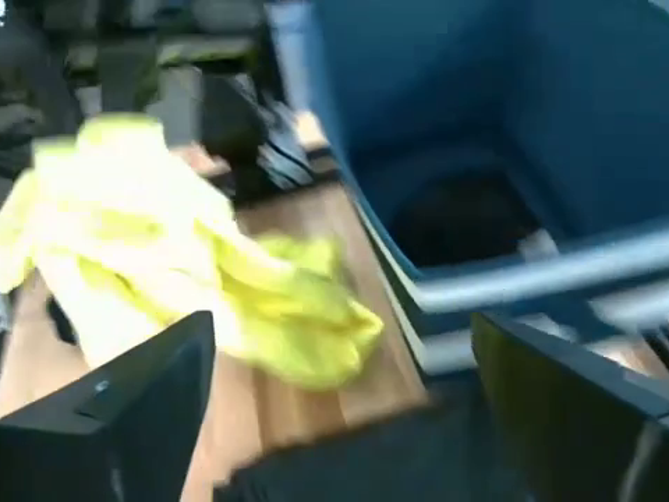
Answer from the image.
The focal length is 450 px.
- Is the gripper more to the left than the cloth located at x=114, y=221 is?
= no
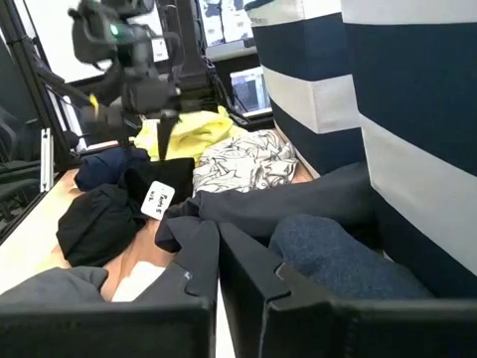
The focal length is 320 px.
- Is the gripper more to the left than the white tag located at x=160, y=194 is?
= no
